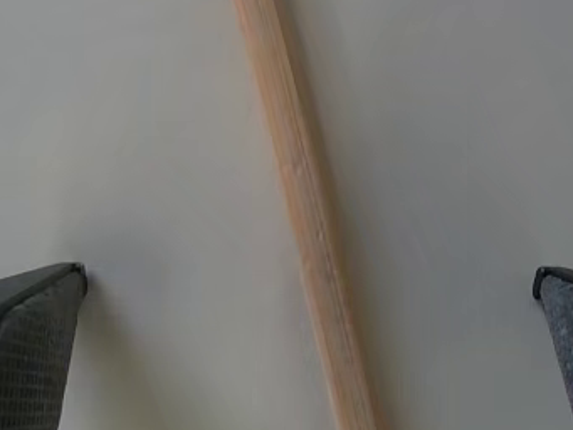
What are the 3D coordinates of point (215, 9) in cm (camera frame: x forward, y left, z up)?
(10.6, 1.1, 3.2)

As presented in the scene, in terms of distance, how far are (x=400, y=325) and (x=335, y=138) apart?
31 millimetres

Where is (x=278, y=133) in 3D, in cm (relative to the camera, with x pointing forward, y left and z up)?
(10.1, 0.1, 1.2)

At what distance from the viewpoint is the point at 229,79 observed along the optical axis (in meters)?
0.105

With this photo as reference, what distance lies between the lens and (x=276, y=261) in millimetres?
104

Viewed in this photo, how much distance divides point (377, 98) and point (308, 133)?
1.3 centimetres

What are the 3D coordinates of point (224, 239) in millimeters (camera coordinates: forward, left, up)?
(104, 10, -4)

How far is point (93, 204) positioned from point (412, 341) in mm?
53

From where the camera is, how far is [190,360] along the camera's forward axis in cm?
10.1

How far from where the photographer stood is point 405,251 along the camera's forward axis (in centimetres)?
10.5

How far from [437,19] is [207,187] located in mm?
46

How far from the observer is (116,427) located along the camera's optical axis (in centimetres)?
9.8

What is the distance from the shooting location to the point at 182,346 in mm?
101

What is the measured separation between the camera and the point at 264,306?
10.4 cm

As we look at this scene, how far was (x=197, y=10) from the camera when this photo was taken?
10.5 cm

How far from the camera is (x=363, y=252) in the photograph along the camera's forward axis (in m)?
0.105

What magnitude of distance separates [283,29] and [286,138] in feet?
0.058
